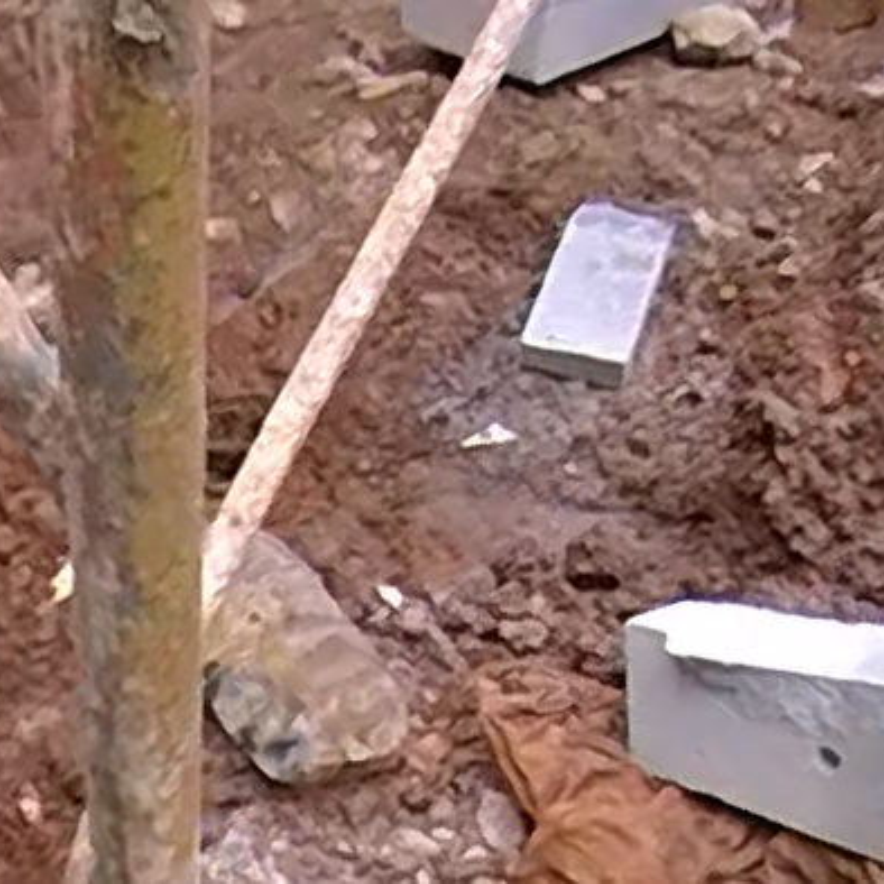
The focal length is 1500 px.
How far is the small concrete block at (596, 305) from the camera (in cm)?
146.6
